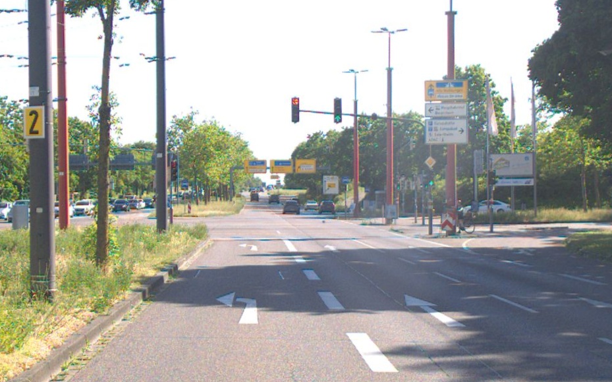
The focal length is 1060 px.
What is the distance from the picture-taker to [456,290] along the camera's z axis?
65.1 feet

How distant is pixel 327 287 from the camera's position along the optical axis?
19752mm

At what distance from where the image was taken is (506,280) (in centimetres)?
2249

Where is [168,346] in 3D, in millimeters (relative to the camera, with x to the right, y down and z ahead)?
(-1484, 1603, 11430)

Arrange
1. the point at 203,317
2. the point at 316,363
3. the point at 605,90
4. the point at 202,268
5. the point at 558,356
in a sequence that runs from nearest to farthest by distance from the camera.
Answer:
the point at 316,363
the point at 558,356
the point at 203,317
the point at 202,268
the point at 605,90

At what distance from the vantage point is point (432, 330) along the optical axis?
13.3m

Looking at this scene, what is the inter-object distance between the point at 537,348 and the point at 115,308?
5.45m

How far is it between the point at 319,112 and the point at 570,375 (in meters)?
41.6

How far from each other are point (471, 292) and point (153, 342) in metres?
8.68

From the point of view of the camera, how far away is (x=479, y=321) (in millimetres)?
14557

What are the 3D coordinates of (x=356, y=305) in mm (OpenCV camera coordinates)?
(772, 1704, 16533)

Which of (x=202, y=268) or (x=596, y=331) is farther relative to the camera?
(x=202, y=268)

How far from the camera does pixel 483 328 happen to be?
13.7m

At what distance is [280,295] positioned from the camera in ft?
60.0

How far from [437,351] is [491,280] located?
11.2m

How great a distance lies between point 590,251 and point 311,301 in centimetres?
1957

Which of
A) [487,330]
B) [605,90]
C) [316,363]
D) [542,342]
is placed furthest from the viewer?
[605,90]

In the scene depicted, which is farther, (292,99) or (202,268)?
(292,99)

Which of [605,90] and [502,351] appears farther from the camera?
[605,90]

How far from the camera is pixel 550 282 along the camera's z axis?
73.4ft

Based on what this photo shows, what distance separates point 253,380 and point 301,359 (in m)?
1.35

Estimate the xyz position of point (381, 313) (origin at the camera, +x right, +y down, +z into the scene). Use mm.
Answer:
(1086, 1695, 15502)

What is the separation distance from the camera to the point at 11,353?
887 cm
